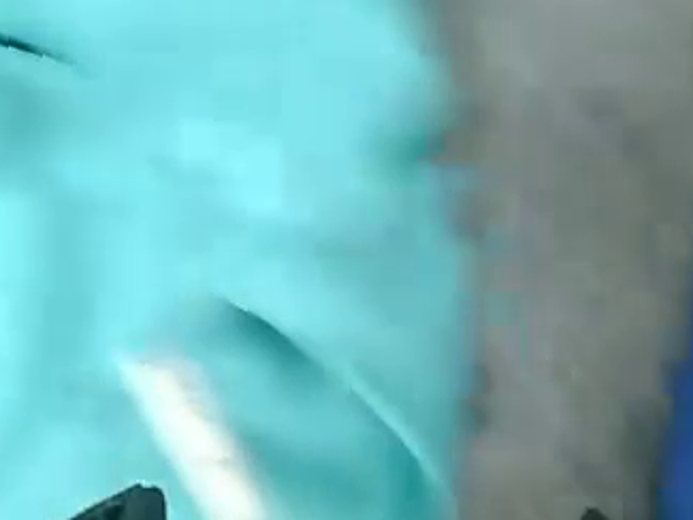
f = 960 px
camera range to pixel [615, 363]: 22.6 cm
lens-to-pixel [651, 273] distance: 22.3 cm
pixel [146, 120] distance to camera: 19.9 cm
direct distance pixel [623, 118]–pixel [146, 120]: 10.0 cm
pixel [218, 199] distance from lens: 20.4 cm
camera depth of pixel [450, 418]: 22.2 cm
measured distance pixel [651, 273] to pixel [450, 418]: 5.4 cm
